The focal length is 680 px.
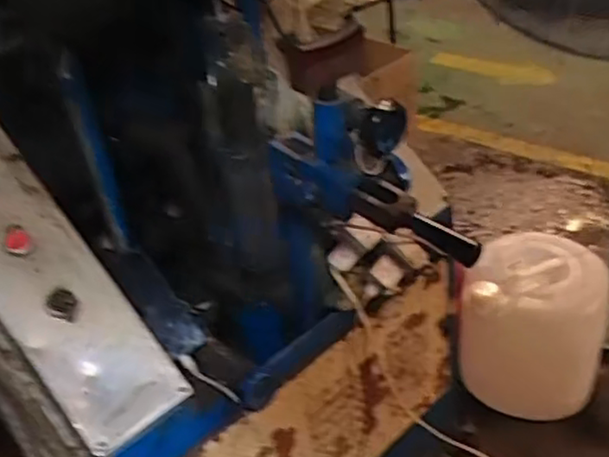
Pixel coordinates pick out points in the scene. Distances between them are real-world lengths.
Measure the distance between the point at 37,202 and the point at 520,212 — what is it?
5.593 ft

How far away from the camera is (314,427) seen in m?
1.010

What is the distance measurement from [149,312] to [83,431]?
0.621 ft

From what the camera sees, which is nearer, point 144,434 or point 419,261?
point 144,434

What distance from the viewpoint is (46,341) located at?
2.632 feet

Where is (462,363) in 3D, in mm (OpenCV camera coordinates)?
(325, 277, 1385)

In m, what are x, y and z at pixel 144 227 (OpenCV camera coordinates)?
(-0.297, -0.002, 1.295)

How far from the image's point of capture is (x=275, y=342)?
97.1 cm

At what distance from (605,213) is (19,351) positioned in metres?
1.833

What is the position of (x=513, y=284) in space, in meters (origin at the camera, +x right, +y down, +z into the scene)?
(0.445, 0.120, 1.430)

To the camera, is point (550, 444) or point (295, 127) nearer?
point (295, 127)

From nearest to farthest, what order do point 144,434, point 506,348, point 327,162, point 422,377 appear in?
point 327,162 → point 144,434 → point 422,377 → point 506,348

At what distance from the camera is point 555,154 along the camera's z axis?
2469mm

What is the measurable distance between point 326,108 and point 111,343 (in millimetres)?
380

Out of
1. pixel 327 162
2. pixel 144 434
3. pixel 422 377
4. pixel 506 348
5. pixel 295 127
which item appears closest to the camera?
pixel 327 162

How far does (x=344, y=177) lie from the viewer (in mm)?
716

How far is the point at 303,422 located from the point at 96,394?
0.316 meters

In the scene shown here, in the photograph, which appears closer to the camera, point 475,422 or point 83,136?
point 83,136

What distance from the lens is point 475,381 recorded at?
55.11 inches

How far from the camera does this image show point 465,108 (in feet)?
9.264

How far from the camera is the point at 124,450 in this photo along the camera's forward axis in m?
0.786

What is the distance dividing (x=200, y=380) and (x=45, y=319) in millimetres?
201

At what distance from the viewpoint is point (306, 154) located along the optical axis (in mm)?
771
